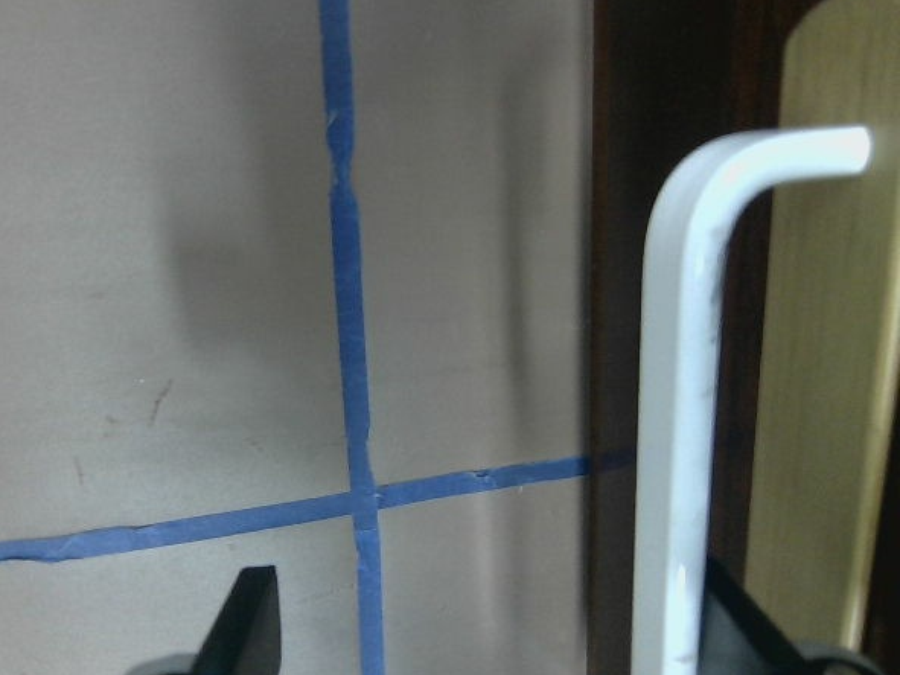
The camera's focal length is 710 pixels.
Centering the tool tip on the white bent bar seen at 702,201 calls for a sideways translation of 4.3 centimeters to the right.
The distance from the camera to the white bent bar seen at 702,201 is 13.7 centimeters.
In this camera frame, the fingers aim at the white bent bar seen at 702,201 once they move up.
